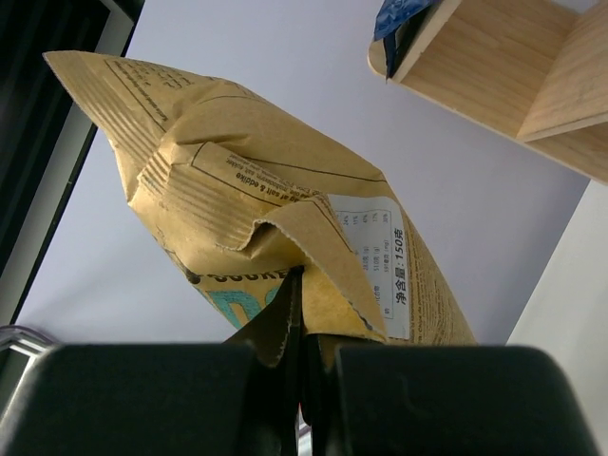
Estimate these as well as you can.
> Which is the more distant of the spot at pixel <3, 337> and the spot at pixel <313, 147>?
Between the spot at pixel <3, 337> and the spot at pixel <313, 147>, the greater distance from the camera belongs to the spot at pixel <3, 337>.
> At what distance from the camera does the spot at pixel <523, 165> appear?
Looking through the camera, the spot at pixel <523, 165> is about 28.9 in away.
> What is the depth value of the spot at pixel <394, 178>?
The z-distance from the camera to the spot at pixel <394, 178> is 29.1 in.
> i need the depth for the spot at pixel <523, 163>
The distance between the lens and the spot at pixel <523, 163> is 28.9 in.
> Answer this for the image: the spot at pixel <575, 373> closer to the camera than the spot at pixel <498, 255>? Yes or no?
yes
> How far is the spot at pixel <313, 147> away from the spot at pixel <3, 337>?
The distance of the spot at pixel <313, 147> from the spot at pixel <3, 337> is about 34.0 in.
